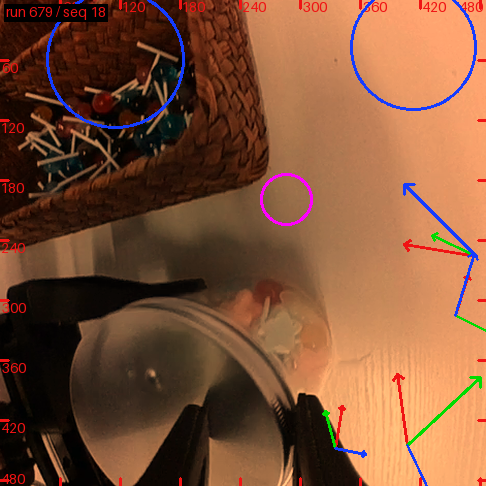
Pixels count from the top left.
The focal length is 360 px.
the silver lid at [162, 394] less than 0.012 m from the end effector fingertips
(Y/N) N
